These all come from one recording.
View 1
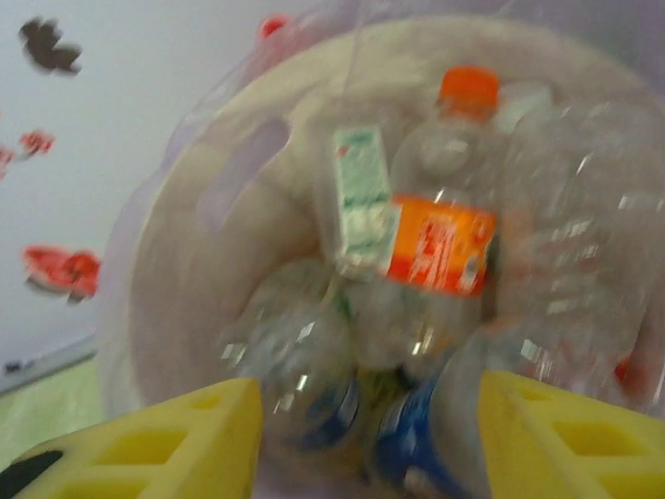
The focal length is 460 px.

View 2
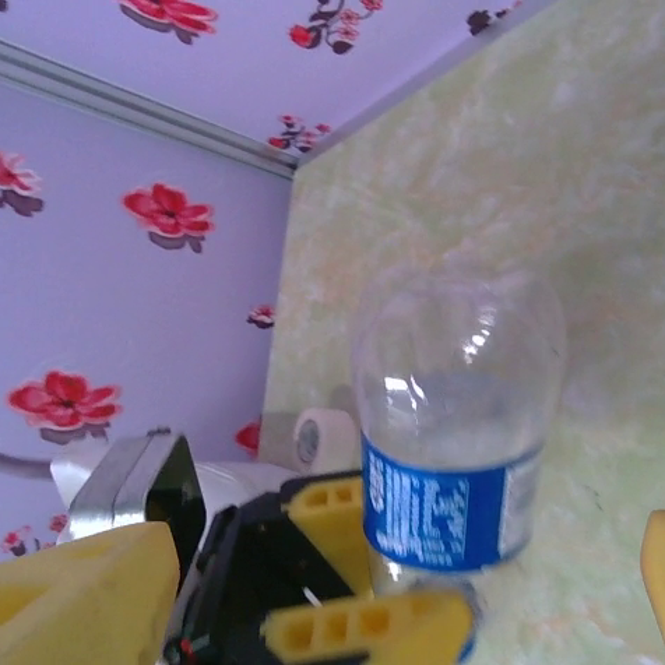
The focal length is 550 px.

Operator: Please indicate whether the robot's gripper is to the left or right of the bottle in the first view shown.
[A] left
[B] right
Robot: [A]
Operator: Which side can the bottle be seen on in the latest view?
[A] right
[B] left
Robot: [A]
